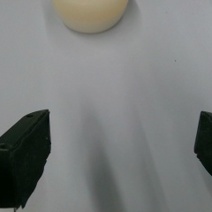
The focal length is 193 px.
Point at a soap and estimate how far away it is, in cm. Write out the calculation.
Pixel: (90, 13)
Edges: (59, 16), (121, 16)
Apparent size = 121 − 59 = 62 px
Real size ≈ 5.0 cm
Depth = focal length × real size ÷ apparent size = 193 × 5.0 ÷ 62 = 15.6 cm
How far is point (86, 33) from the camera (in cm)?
17.3
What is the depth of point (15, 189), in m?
0.063
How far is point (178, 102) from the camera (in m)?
0.151
